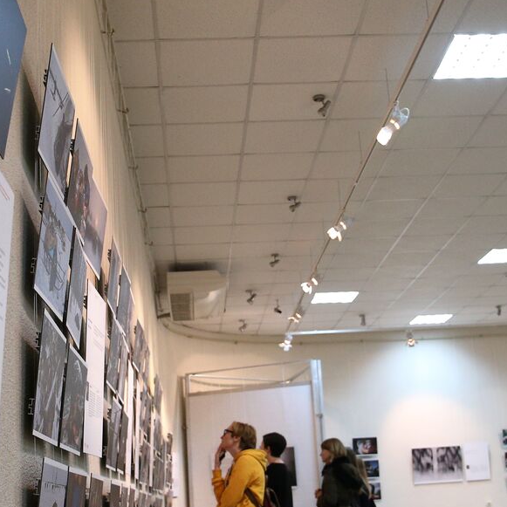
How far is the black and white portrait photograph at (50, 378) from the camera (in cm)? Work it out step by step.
Endpoints: (56, 323), (44, 441)
Actual span ≈ 34.0 cm
Apparent span = √((56 − 44)² + (441 − 323)²) = 119 px
Focal length ≈ 790 px
Depth = focal length × actual span ÷ apparent span = 790 × 34.0 ÷ 119 = 225.7 cm
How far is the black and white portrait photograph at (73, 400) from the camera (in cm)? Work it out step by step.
Endpoints: (78, 354), (69, 452)
Actual span ≈ 33.4 cm
Apparent span = √((78 − 69)² + (452 − 354)²) = 98 px
Depth = focal length × actual span ÷ apparent span = 790 × 33.4 ÷ 98 = 269.2 cm
